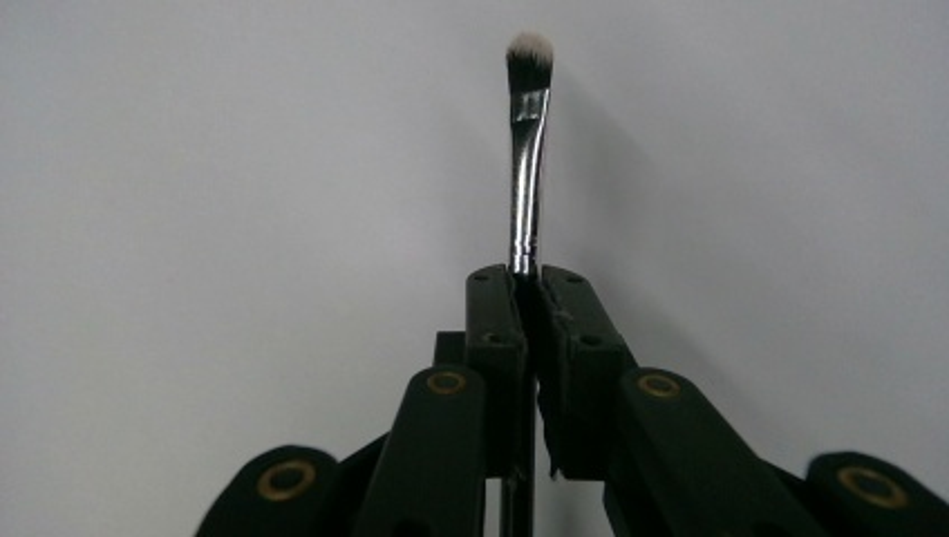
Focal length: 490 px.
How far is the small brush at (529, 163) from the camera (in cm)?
8.8
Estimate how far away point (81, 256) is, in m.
0.154
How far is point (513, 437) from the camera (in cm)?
7.4
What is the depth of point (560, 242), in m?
0.137
